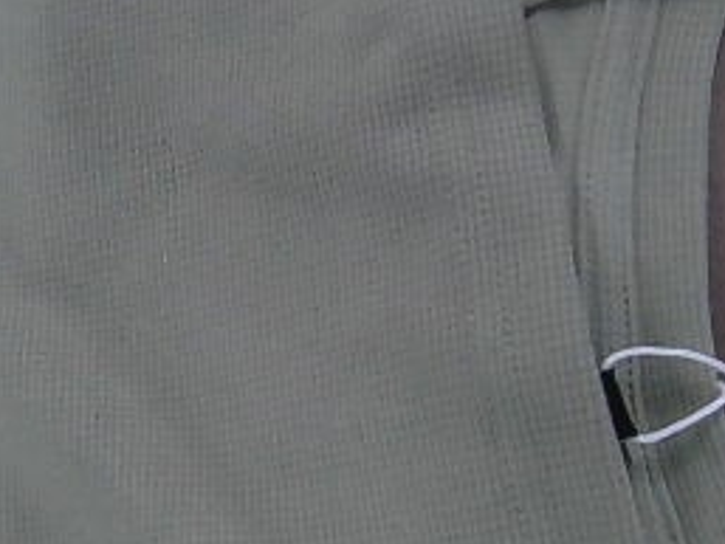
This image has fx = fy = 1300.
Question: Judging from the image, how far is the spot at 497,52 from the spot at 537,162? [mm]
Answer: 26

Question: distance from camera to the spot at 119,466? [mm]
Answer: 297

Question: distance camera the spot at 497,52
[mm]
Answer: 290

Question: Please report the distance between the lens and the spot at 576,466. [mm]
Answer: 268

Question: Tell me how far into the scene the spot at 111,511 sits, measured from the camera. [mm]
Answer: 297

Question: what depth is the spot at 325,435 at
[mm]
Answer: 289

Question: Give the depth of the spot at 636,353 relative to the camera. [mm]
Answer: 266

